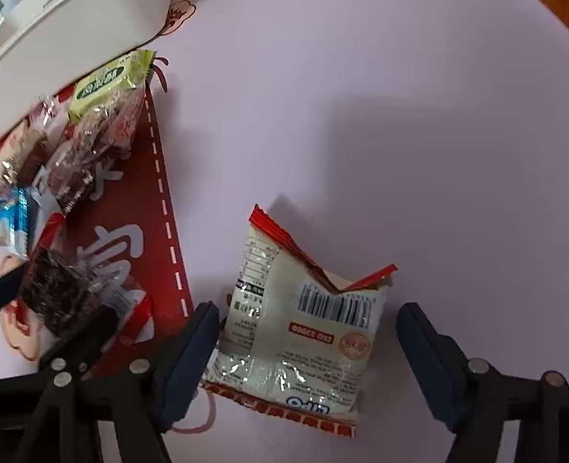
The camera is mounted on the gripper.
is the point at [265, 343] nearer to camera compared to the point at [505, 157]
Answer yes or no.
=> Yes.
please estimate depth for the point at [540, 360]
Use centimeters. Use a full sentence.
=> The depth of the point at [540, 360] is 9.7 centimetres.
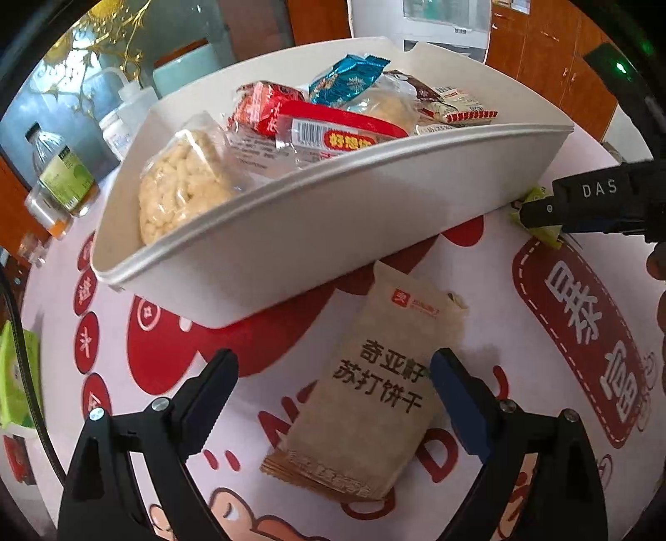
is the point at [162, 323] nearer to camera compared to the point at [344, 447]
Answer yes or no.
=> No.
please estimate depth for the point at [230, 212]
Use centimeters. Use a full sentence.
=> The depth of the point at [230, 212] is 7.3 centimetres.
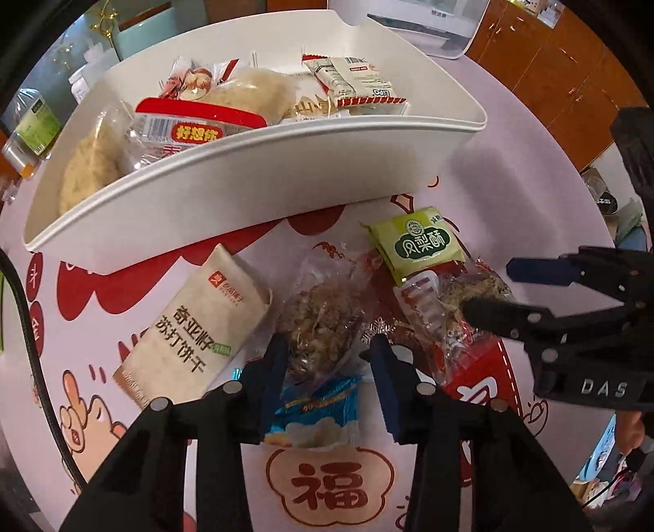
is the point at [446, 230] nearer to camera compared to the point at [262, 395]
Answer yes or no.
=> No.
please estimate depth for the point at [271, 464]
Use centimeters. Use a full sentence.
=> The depth of the point at [271, 464] is 12.7 centimetres.
